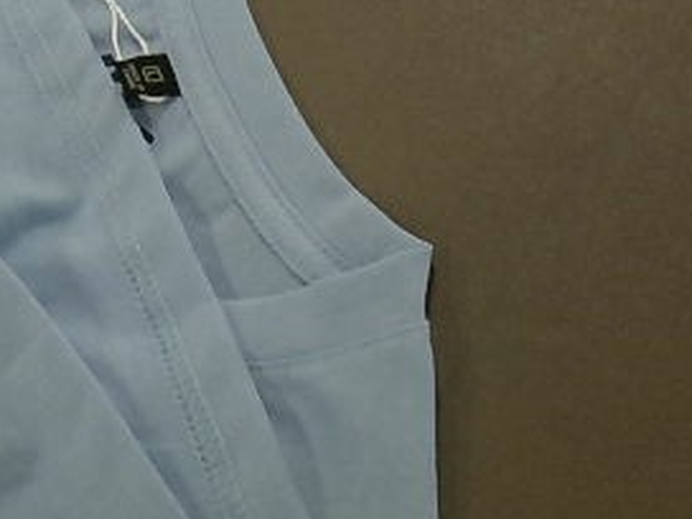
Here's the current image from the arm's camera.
### Camera distance of the spot at (x=212, y=487)? Use a full sentence.
The camera depth at the spot at (x=212, y=487) is 265 millimeters.

### Depth of the spot at (x=479, y=474) from the viewer? Use a full sentence.
Along the camera's viewing axis, the spot at (x=479, y=474) is 258 millimeters out.

### From this vantage point, how far off is the spot at (x=3, y=248)? Use a full sentence.
The distance between the camera and the spot at (x=3, y=248) comes out to 303 millimeters.

### What's the distance to the spot at (x=449, y=103) from the camera position? Use a full sentence.
The distance between the camera and the spot at (x=449, y=103) comes out to 298 millimeters.

### What depth does the camera see the spot at (x=237, y=314) at? Use a full sentence.
From the viewpoint of this photo, the spot at (x=237, y=314) is 284 millimeters away.

### Work out how far the spot at (x=212, y=487) is from the spot at (x=449, y=103). Use a full sentence.
distance from the spot at (x=212, y=487) to the spot at (x=449, y=103) is roughly 110 millimeters

